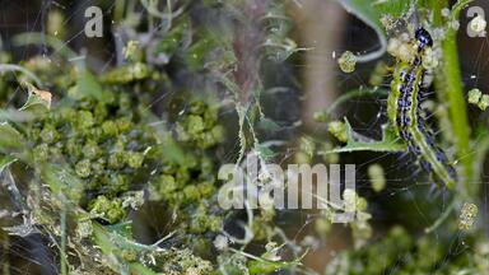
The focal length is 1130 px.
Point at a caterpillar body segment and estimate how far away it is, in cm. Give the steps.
Location: (414, 115)
Endpoints: (417, 31), (446, 187)
Size in the image = √((446 − 417)² + (187 − 31)²) = 159 px
Actual size ≈ 2.8 cm
Distance = focal length × actual size / size in the image = 1130 × 2.8 / 159 = 19.9 cm
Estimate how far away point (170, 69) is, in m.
0.210
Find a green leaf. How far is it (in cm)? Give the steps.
Location: (369, 145)
Endpoints: (320, 153), (403, 143)
Size in the image = √((403 − 320)² + (153 − 143)²) = 84 px
Actual size ≈ 1.5 cm
Distance = focal length × actual size / size in the image = 1130 × 1.5 / 84 = 20.2 cm
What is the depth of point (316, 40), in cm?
20.4
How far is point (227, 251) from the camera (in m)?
0.201
